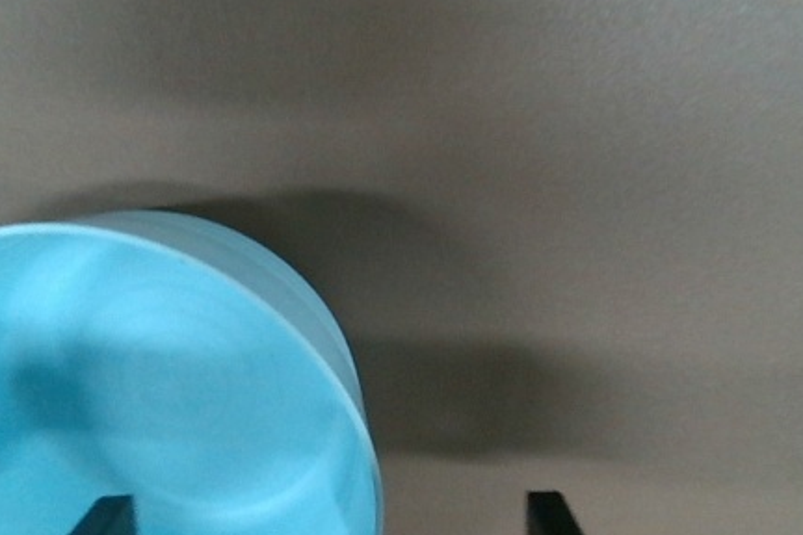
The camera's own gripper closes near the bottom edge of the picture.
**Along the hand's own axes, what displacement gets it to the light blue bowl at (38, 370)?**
left 8 cm, up 2 cm and forward 3 cm

